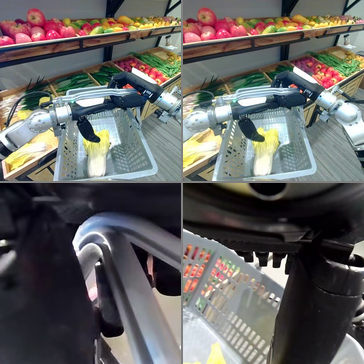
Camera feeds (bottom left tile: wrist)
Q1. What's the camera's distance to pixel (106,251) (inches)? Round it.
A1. Roughly 3 inches from the viewpoint.

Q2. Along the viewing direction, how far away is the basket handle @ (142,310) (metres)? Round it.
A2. Around 0.07 metres.

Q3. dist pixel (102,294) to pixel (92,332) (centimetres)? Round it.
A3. Around 2 centimetres, point to point.

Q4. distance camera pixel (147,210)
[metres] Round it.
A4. 0.06 metres, roughly.

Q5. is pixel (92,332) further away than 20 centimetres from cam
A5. no

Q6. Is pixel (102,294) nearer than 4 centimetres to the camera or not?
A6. no

